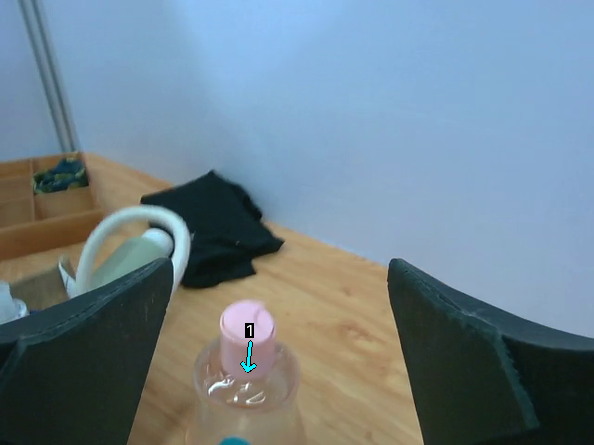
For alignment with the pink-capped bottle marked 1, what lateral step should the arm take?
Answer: 1.9 cm to the left, roughly.
